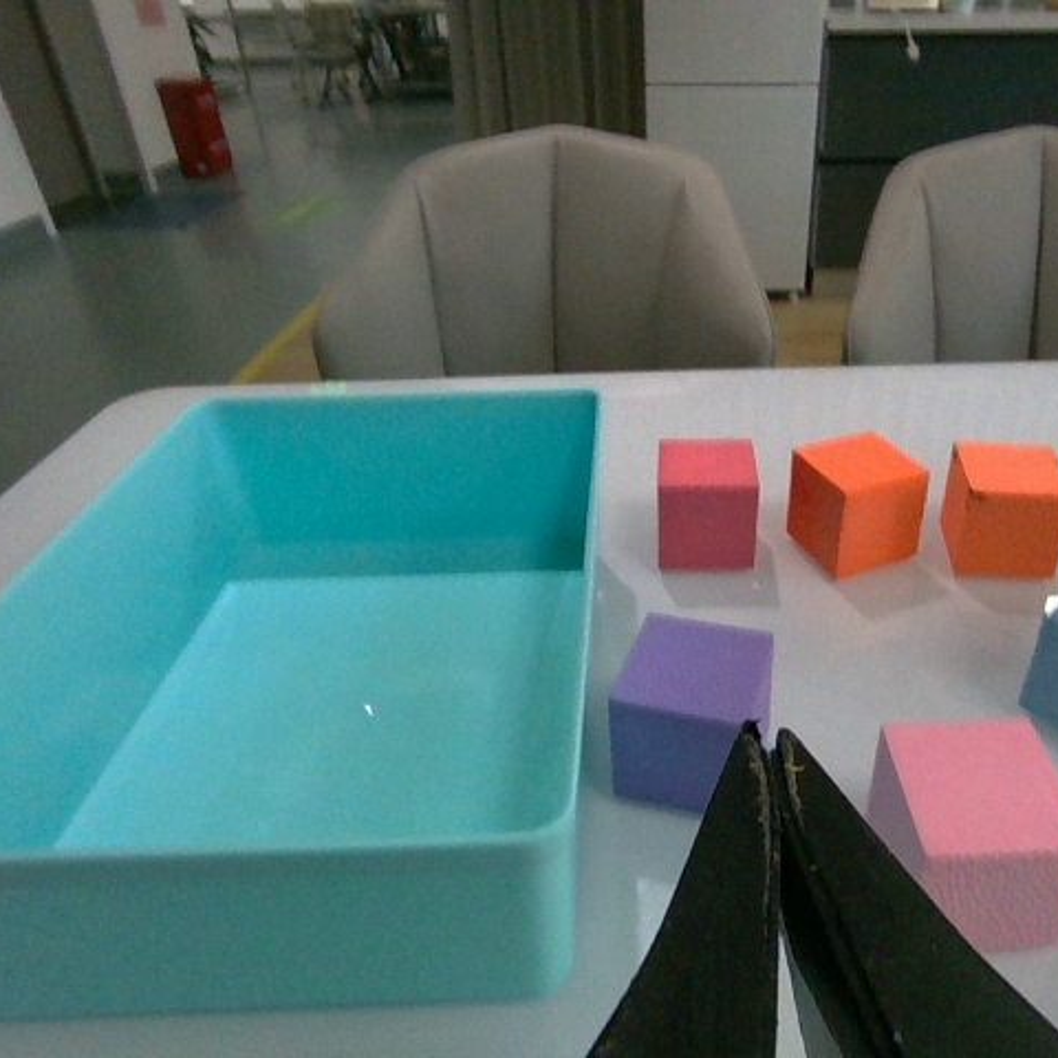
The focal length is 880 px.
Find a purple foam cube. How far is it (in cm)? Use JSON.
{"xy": [686, 706], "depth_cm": 34.9}
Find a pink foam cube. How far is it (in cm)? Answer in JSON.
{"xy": [979, 827], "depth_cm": 29.9}
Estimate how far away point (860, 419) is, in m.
0.719
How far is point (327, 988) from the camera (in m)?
0.297
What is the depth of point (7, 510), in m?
0.600
